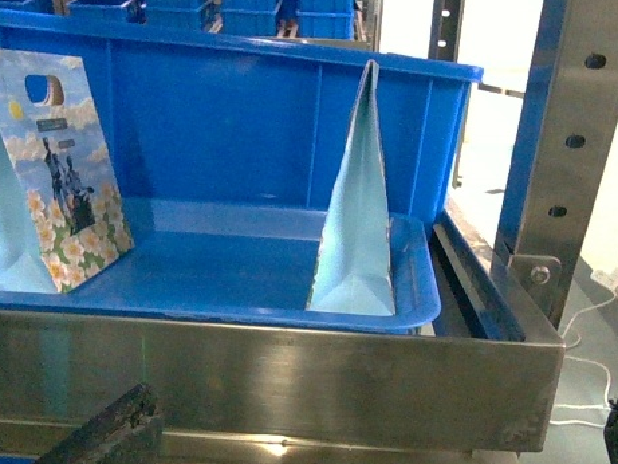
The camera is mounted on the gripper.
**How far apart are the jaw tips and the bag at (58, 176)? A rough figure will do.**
~0.34 metres.

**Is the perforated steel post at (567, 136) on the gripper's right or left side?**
Right.

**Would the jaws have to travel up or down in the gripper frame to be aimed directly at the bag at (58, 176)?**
Down.

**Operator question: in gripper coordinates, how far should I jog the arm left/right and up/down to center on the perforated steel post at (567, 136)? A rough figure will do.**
Right: 0.15 metres and down: 0.03 metres.

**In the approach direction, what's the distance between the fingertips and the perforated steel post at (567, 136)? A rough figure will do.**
~0.30 metres.

